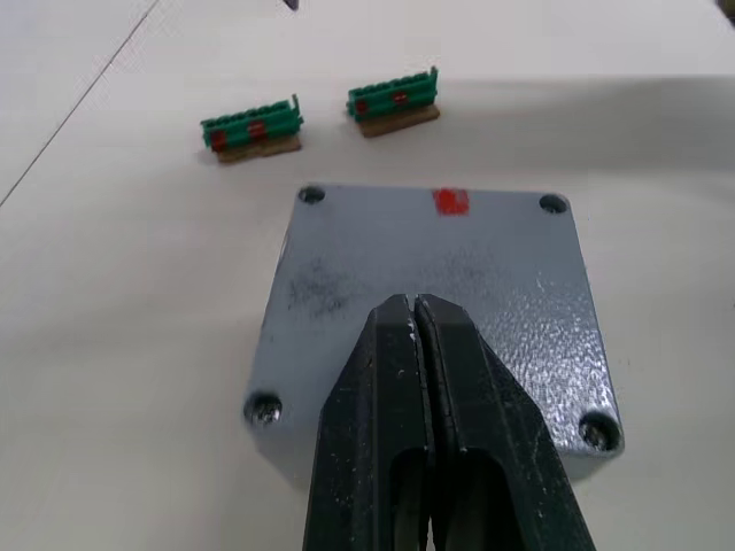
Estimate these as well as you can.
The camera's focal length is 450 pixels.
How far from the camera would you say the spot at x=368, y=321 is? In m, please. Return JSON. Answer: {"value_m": 0.091}
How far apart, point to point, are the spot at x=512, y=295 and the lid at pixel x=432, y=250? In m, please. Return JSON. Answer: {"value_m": 0.023}
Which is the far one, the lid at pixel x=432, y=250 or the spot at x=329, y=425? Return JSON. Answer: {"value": "lid at pixel x=432, y=250"}
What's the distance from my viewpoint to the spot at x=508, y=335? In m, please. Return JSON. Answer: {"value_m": 0.102}
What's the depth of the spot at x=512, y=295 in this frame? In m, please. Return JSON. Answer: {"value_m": 0.108}
